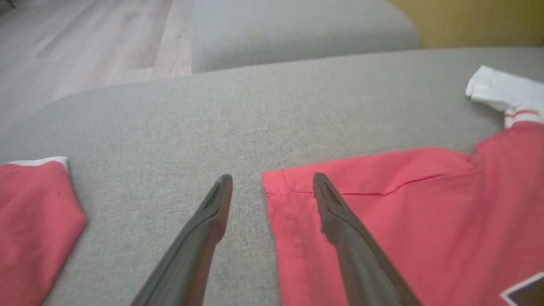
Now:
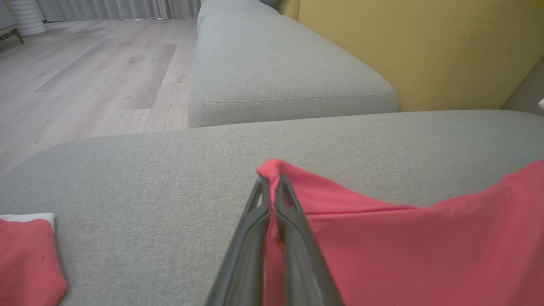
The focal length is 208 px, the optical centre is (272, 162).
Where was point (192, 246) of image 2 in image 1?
[206, 179]
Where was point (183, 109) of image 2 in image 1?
[186, 66]
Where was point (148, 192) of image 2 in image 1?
[157, 132]
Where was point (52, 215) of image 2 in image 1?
[64, 158]
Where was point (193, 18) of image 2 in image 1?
out of view
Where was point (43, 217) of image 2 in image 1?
[56, 159]
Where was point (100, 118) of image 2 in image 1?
[103, 81]
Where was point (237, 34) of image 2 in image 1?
out of view
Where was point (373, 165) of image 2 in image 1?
[394, 99]
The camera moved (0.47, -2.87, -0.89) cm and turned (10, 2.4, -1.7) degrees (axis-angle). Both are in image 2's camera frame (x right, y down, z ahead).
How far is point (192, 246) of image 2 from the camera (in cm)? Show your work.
In image 1: (206, 179)
Lens distortion: small
Corrected for the turn = (206, 179) rotated by (-10, -2.4, 1.7) degrees = (193, 215)
Parallax in y = 215 - 246 = -31 px
Pixels from centre = 215 - 162 = 53 px
Depth = (focal length × move down - pixels from centre × move ahead) / parallax = (208 × (-2.87) - 53 × (-0.89)) / (-31) = (-596.96 - (-47.17)) / (-31) = -549.79 / (-31) = 17.7 cm
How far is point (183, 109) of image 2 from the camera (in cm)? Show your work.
In image 1: (186, 66)
Lens distortion: small
Corrected for the turn = (186, 66) rotated by (-10, -2.4, 1.7) degrees = (184, 103)
Parallax in y = 103 - 109 = -6 px, too small to triangulate
Depth by eye ≈ 106.6 cm
